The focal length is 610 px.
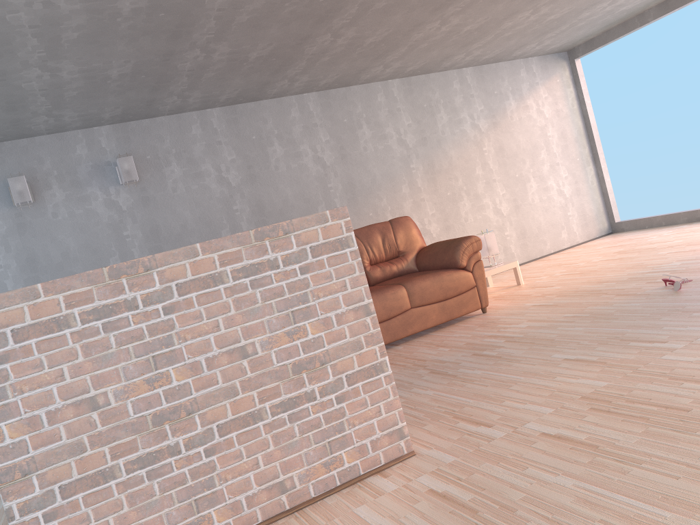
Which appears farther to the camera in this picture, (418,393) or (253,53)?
(253,53)

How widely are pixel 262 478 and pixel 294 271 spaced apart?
772 mm

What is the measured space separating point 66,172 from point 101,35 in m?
2.10

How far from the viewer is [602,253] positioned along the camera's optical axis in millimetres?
6518

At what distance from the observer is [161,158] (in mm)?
5711

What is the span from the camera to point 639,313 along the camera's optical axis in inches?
146

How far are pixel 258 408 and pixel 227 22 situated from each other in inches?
108

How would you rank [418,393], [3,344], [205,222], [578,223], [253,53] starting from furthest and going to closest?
1. [578,223]
2. [205,222]
3. [253,53]
4. [418,393]
5. [3,344]

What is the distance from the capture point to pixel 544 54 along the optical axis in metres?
7.73

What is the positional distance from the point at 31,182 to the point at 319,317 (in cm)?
402

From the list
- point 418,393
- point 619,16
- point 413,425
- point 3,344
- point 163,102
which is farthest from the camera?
point 619,16

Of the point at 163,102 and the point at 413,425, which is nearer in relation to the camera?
the point at 413,425

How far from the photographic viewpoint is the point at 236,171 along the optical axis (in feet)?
19.7

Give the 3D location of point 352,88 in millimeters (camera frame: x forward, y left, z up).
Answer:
(6601, -26, 1894)

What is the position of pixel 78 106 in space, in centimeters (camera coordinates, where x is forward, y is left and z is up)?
(481, 215, 123)

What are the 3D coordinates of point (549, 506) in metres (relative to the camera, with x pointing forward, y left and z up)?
(1.82, -0.60, -0.73)

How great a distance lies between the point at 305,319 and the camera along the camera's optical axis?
2.33 m

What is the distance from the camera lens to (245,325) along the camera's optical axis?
7.32ft

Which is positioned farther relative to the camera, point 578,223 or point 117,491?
point 578,223

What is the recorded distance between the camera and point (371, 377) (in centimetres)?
243

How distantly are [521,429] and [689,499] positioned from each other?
817 millimetres

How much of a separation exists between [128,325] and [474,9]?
424cm

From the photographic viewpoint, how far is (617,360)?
2960 mm
